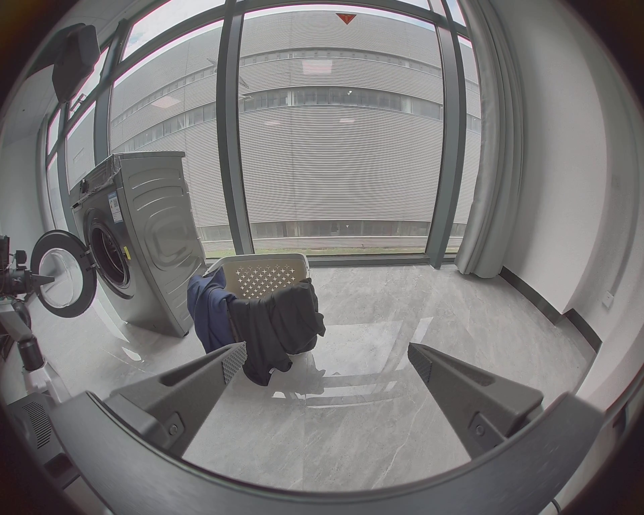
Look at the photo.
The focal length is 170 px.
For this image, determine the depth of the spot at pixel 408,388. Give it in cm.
about 50.8cm
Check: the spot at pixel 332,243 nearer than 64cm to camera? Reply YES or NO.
NO
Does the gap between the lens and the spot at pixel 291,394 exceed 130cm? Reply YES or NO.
NO
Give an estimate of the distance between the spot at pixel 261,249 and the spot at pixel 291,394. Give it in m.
about 1.063m
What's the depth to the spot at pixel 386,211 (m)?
about 1.233m
